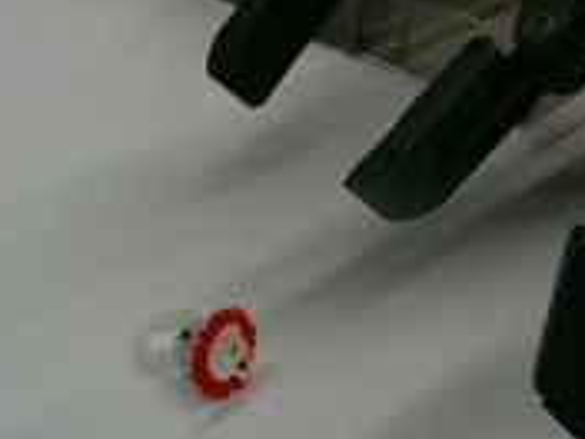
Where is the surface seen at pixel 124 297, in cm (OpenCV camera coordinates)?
(-5.1, 2.4, 21.6)

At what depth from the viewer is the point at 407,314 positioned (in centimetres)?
22.1

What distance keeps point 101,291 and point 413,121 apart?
106 mm

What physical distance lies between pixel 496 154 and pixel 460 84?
0.435 ft

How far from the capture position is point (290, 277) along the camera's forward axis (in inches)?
9.05

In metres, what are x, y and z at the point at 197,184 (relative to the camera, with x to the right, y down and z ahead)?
(-0.035, -0.013, 0.265)

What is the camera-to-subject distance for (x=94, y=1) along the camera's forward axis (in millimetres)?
398

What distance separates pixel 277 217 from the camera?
253mm

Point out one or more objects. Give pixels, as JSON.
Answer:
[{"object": "ring", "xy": [204, 347]}]

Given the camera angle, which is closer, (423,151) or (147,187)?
(423,151)

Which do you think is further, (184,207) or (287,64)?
(184,207)

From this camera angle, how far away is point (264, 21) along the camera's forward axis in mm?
212

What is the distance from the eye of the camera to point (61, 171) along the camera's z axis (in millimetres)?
267

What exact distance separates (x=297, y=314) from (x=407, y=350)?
0.032 metres

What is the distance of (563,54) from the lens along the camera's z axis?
16.5 cm

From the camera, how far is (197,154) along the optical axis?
281mm
